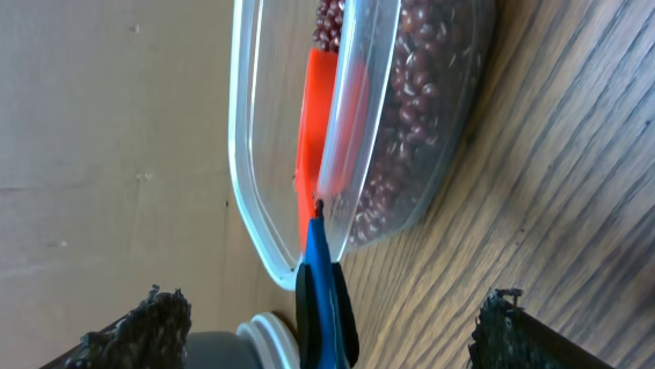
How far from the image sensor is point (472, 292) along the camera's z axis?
16.7cm

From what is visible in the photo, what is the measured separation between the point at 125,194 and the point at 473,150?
0.490 m

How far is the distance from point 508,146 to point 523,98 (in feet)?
0.063

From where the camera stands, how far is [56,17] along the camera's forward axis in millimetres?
375

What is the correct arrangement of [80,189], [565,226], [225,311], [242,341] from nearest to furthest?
[565,226]
[242,341]
[80,189]
[225,311]

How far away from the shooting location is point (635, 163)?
10.7cm

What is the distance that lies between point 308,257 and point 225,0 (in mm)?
417

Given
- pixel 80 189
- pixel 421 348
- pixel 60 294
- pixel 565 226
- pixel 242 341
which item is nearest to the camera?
pixel 565 226

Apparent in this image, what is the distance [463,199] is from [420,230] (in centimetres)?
3.5

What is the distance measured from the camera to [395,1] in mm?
95

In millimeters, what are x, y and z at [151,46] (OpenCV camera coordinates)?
(-200, -156, 426)

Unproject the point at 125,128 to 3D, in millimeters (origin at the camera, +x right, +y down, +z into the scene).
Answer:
(-248, -69, 466)

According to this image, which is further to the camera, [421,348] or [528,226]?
[421,348]

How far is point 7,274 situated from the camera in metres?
0.508

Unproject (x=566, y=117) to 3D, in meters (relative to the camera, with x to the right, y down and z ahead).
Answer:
(0.080, -0.022, 0.123)

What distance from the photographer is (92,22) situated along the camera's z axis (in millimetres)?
390

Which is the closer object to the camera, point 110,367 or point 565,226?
point 110,367

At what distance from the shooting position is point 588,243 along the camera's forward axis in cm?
12.1

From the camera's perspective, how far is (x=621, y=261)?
0.113 m

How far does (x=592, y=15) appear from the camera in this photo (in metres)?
0.112

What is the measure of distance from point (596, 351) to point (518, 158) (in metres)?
0.070

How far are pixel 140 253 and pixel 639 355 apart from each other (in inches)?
23.84

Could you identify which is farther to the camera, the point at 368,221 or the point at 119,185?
the point at 119,185
